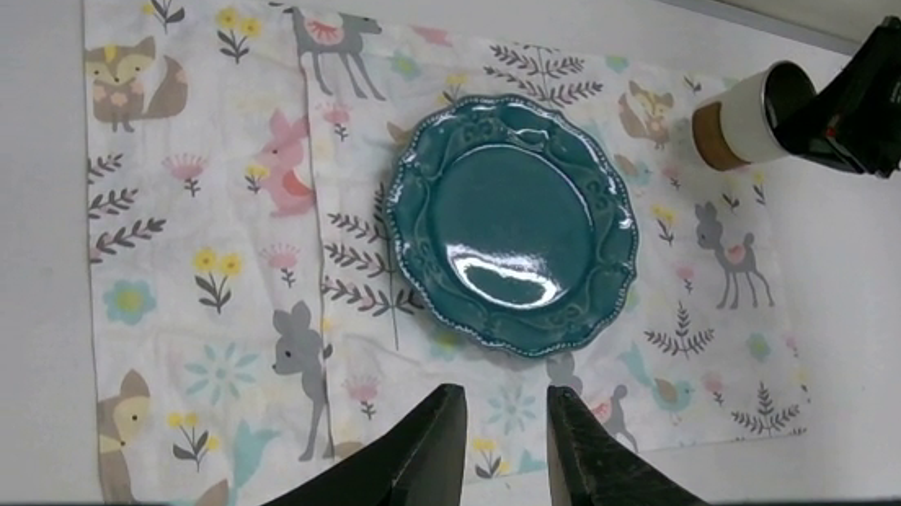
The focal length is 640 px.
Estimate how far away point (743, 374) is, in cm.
56.6
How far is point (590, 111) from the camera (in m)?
0.550
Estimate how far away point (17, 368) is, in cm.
34.1
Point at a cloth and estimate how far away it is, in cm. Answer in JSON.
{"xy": [266, 341], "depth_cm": 39.8}
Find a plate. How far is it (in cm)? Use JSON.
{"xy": [510, 216], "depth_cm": 48.9}
